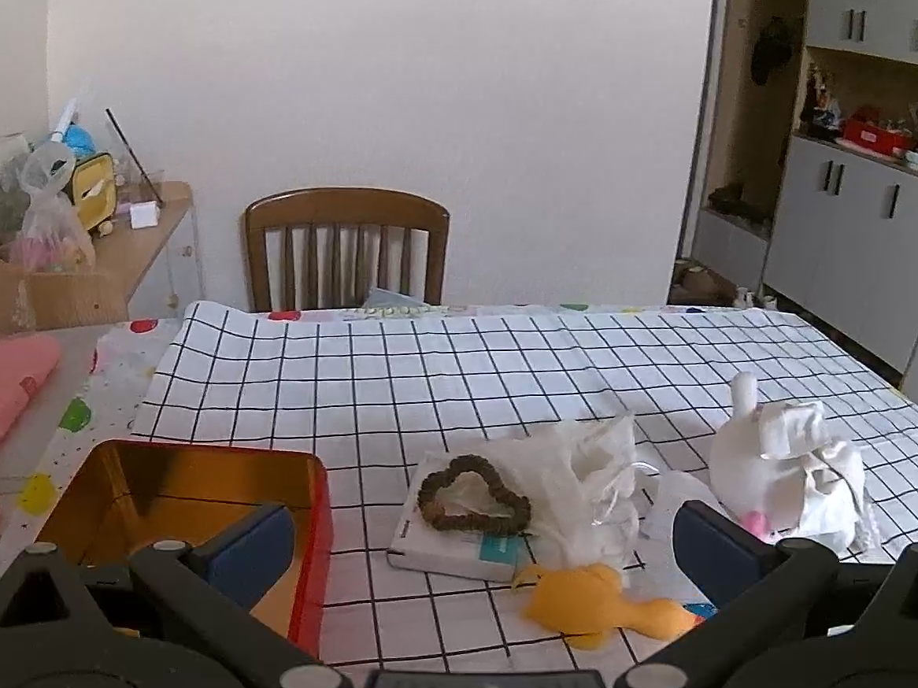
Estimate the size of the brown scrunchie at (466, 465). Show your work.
Real size: about 8.0 cm
Edge pixels: (418, 488), (529, 500)
Size in the image = sqrt((529 - 418)^2 + (500 - 488)^2) = 112 px
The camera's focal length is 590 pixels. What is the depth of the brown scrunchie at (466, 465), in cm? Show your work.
Depth = focal length * real size / size in the image = 590 * 8.0 / 112 = 42.1 cm
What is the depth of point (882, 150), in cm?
204.7
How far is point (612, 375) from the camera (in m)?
0.668
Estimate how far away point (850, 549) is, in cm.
42.0
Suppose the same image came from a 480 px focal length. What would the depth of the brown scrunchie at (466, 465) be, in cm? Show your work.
Depth = focal length * real size / size in the image = 480 * 8.0 / 112 = 34.3 cm
